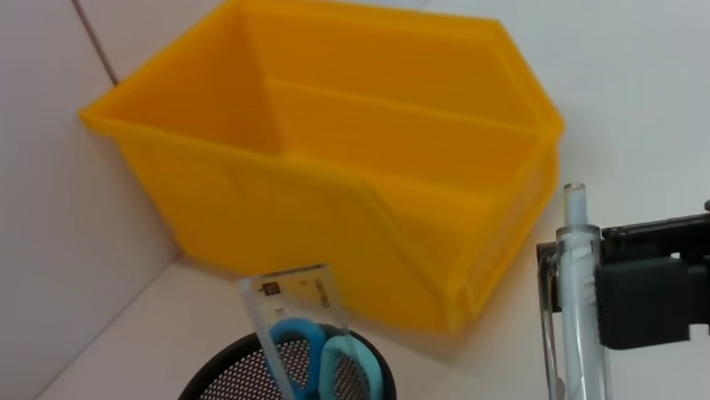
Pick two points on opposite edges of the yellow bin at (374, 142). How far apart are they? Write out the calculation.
True size ≈ 24.6 cm
Opposite edges: (101, 132), (554, 186)
Apparent size = √((554 − 101)² + (186 − 132)²) = 456 px
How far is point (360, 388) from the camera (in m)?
0.288
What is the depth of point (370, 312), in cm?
42.6
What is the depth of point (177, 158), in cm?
40.8
